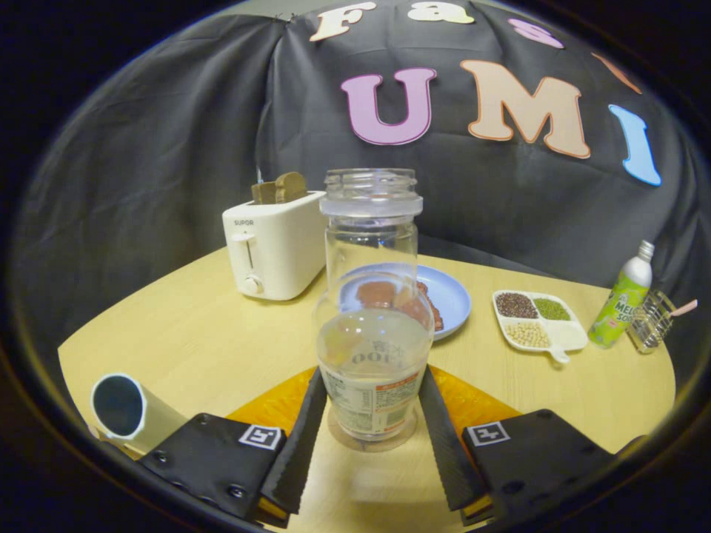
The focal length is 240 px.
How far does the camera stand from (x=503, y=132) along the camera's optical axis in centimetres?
41.2

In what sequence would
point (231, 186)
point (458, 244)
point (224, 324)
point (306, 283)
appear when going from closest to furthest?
point (224, 324) < point (306, 283) < point (458, 244) < point (231, 186)

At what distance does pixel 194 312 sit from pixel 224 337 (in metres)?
0.121

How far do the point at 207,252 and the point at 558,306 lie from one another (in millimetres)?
999

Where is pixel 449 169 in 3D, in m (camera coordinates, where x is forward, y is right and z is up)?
(0.533, 0.232, 0.286)

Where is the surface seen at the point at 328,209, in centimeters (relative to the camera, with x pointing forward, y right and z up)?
(9.0, -1.1, 2.5)

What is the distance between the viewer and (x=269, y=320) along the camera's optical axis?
346 mm

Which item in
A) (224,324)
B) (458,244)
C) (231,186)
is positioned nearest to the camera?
(224,324)

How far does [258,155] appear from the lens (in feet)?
2.562

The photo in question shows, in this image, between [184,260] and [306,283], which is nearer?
[306,283]

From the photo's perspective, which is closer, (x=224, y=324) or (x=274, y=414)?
(x=274, y=414)

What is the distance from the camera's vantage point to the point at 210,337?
12.23 inches

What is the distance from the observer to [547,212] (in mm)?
447

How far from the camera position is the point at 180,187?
59.0 centimetres

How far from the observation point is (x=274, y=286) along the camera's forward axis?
0.375 meters

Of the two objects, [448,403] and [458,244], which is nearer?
[448,403]

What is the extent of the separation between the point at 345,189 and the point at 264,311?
339 mm

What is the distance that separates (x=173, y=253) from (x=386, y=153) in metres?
0.749

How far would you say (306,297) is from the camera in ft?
1.310

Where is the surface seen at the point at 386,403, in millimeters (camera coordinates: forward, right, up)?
(104, 14, -79)

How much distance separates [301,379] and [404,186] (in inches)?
5.01

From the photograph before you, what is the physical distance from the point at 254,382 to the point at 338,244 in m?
0.248

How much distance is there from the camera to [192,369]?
9.75 inches
